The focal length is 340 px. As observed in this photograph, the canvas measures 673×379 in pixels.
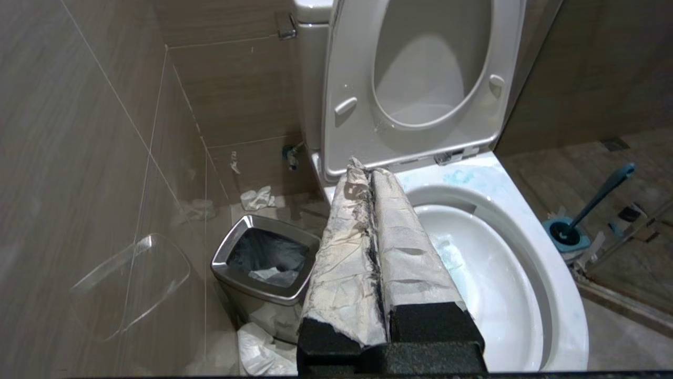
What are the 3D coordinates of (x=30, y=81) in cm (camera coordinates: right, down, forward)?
(-27.7, -10.2, 30.1)

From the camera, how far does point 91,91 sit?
1.327ft

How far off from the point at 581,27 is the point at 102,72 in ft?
3.859

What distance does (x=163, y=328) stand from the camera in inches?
19.90

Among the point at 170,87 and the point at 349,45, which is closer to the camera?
the point at 349,45

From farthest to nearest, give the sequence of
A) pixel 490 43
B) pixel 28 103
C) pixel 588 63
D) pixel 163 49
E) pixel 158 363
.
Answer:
1. pixel 588 63
2. pixel 163 49
3. pixel 490 43
4. pixel 158 363
5. pixel 28 103

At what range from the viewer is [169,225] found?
59.8 centimetres

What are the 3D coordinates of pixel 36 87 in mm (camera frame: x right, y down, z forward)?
(-278, -99, 307)

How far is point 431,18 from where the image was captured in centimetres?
56.1

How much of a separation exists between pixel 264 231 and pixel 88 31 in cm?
51.3

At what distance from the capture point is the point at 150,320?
18.22 inches

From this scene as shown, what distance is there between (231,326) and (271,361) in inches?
5.61

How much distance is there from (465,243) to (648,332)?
0.636 metres

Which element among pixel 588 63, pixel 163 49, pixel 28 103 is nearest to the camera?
pixel 28 103

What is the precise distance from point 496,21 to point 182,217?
2.220ft

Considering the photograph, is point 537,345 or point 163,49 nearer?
point 537,345

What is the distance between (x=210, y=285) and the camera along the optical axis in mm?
792

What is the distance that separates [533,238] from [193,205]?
0.721 m

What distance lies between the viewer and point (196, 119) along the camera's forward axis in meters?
0.930

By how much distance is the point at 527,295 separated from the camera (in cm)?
63.6

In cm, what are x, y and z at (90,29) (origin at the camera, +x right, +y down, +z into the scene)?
(-31.8, -21.3, 42.9)

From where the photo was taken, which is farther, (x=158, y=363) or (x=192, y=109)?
(x=192, y=109)

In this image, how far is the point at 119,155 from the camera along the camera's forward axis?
45.0 cm
